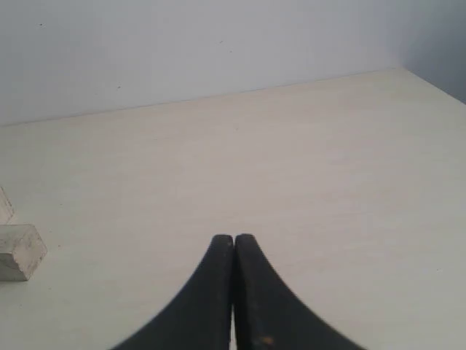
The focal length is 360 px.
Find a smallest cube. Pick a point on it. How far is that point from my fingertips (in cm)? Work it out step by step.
Where the fingertips would meet: at (230, 256), depth ≈ 12.0 cm
Smallest cube: at (23, 251), depth ≈ 33.7 cm
Forward = object depth − fingertip depth = 33.7 − 12.0 = 21.7 cm
Right of the fingertips ≈ -19.3 cm
Down from the fingertips ≈ 5.2 cm
Straight-line distance = √(forward² + right² + down²) = √(21.7² + (-19.3)² + 5.2²) = 29.5 cm
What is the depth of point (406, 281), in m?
0.302
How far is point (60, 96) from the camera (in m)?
0.602
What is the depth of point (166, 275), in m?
0.325
